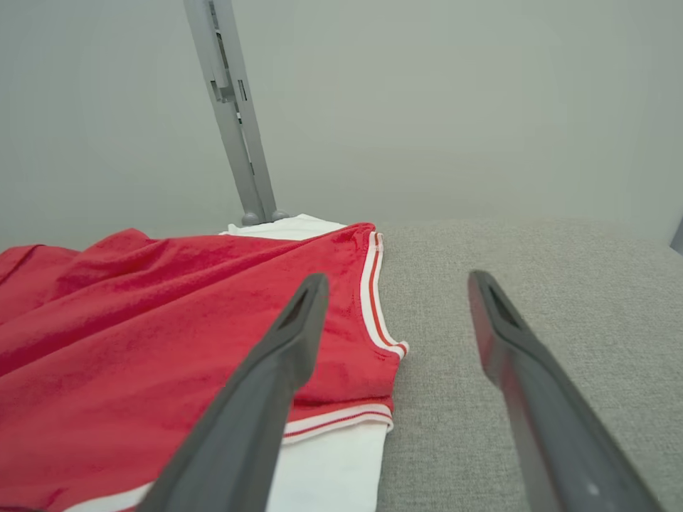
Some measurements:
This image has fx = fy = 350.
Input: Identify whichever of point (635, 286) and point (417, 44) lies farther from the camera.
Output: Point (417, 44)
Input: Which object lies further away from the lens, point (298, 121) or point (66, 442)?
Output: Point (298, 121)
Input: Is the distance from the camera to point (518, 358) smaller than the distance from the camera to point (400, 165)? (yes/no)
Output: Yes
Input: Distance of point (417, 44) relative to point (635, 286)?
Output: ~53.0 cm
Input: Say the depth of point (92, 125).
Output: ~74.3 cm
